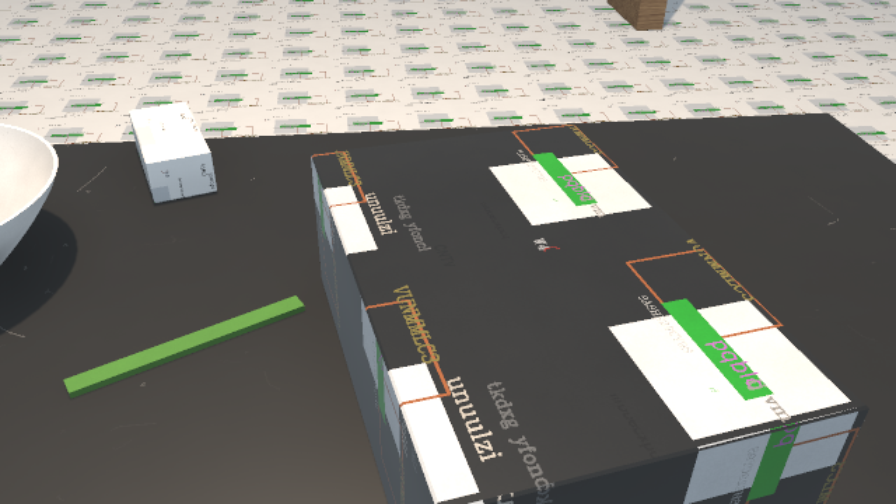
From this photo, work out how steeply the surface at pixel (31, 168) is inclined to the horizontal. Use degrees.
53°.
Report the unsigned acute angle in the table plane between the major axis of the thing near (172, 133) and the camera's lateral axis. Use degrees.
64°.
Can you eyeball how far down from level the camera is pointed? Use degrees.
34°.
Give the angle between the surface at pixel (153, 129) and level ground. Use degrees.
0°.
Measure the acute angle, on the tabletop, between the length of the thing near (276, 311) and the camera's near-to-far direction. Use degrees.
55°.
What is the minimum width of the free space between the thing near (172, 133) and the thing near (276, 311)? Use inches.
4.7 inches.
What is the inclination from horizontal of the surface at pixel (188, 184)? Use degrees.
90°.
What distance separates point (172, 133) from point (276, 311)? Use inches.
6.4 inches.
